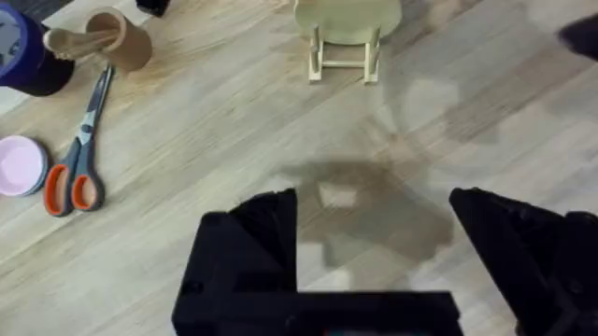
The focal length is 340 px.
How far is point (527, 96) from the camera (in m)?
0.403
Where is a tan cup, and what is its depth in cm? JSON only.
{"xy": [111, 39], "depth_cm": 40.8}
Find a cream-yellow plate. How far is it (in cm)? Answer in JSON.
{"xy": [348, 17], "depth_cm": 39.8}
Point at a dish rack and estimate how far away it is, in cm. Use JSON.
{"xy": [346, 47], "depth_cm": 43.1}
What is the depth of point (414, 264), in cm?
39.9
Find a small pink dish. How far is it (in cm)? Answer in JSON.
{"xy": [20, 164], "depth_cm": 45.2}
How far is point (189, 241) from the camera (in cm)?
42.9
